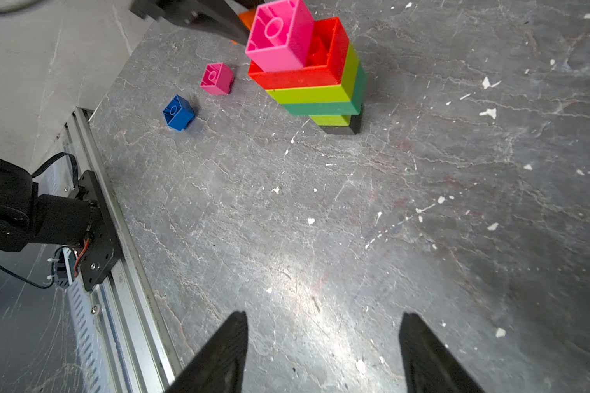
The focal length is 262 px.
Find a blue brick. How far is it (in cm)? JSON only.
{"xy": [178, 113], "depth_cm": 35.2}
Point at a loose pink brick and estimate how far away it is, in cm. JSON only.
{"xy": [217, 78], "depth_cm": 33.8}
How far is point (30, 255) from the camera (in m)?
0.479
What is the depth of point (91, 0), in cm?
50.7
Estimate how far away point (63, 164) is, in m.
0.512
